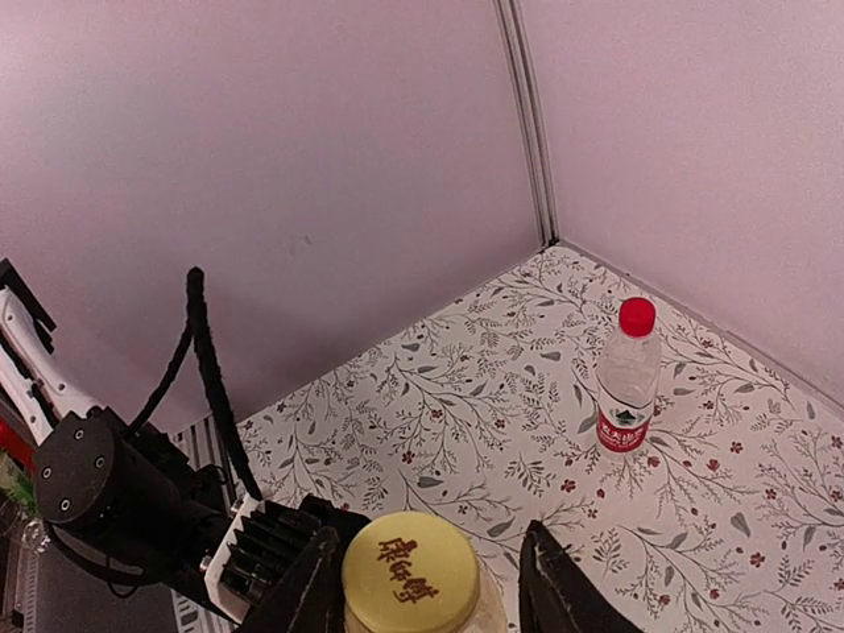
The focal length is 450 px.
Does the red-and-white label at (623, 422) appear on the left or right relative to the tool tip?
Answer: My answer: right.
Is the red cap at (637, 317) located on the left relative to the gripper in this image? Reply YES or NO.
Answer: NO
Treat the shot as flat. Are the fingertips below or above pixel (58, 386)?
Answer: The fingertips appear below pixel (58, 386) in the shot.
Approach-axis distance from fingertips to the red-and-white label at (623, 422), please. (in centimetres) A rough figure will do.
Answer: Approximately 26 cm.
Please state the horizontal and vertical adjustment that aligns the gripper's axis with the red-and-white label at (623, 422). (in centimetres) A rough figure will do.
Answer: Move 20 cm right and 18 cm down.
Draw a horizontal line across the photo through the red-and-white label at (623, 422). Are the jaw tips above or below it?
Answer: The jaw tips appear below the red-and-white label at (623, 422) in the photo.
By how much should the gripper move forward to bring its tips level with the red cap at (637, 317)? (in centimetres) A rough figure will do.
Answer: About 25 cm.
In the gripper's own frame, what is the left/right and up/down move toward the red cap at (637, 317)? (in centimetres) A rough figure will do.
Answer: Move the gripper 18 cm right and 6 cm down.
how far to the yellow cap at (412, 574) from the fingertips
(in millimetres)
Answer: I estimate 15 mm.
